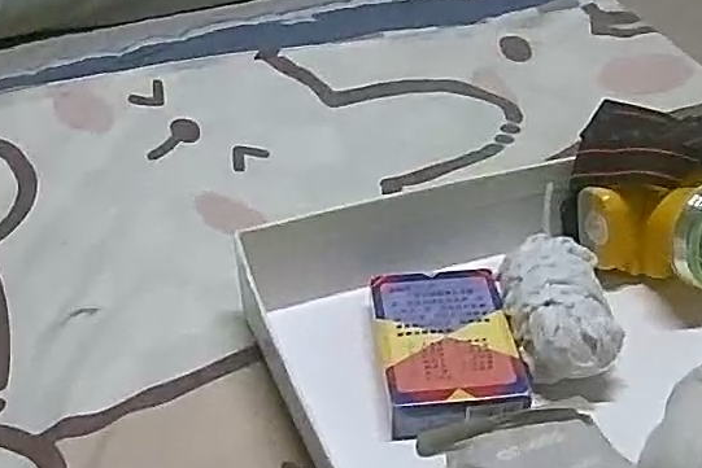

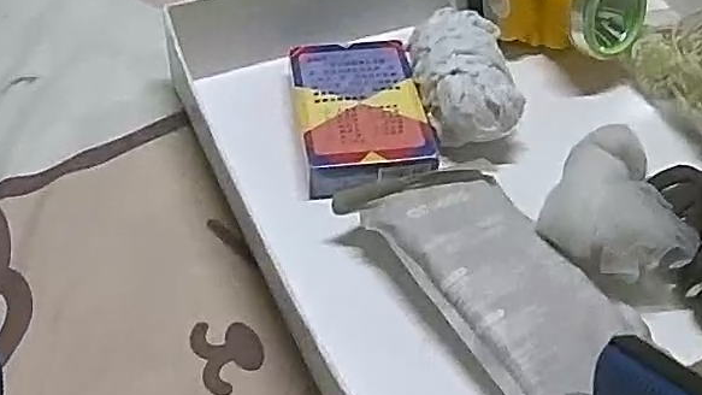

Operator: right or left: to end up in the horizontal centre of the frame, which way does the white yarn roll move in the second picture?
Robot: left
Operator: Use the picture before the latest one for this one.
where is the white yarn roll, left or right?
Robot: right
